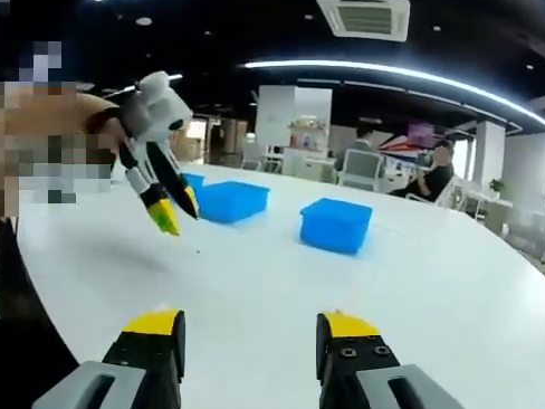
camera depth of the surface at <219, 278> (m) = 0.3
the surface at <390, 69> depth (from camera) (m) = 3.1
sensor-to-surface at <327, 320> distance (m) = 0.1
